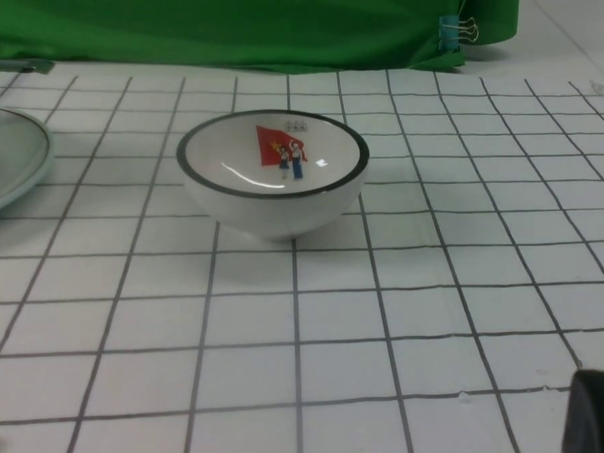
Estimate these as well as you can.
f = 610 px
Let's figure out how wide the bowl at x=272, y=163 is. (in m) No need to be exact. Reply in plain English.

The span of the bowl at x=272, y=163 from edge to edge is 0.11 m.

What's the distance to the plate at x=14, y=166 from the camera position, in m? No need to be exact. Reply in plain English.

Relative to the camera, the plate at x=14, y=166 sits at a depth of 0.41 m.

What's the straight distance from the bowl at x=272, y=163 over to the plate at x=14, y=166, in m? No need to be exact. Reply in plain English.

The segment joining the bowl at x=272, y=163 and the plate at x=14, y=166 has a length of 0.17 m.

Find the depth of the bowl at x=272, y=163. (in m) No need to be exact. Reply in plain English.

The bowl at x=272, y=163 appears at a camera distance of 0.42 m.

